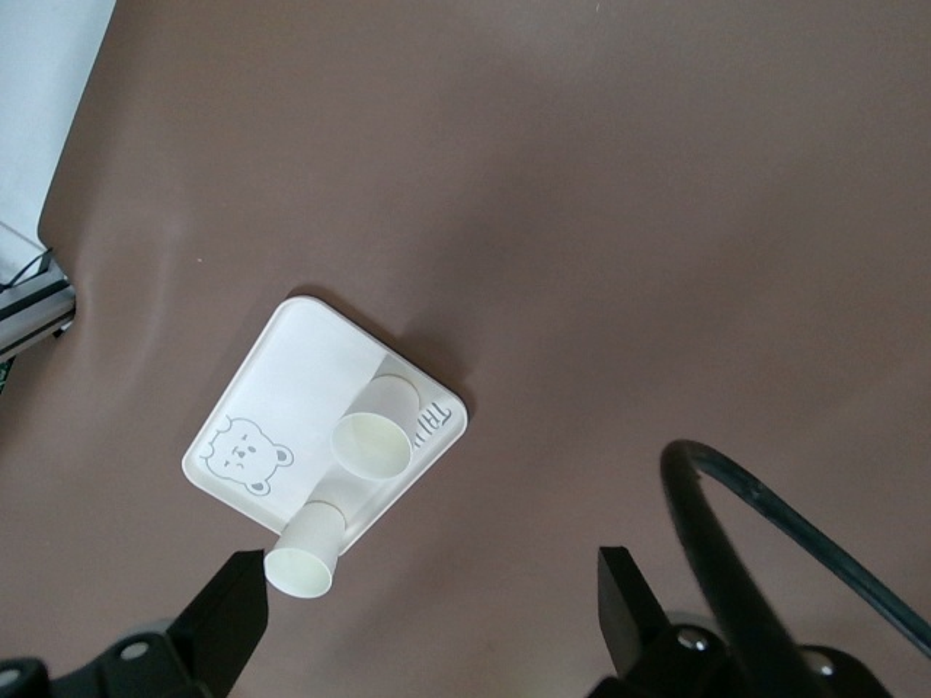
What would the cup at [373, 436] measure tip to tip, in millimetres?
Roughly 101 millimetres at its longest.
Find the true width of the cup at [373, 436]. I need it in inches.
I'd estimate 2.7 inches.
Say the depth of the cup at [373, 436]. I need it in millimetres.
The camera is 503 millimetres from the cup at [373, 436].
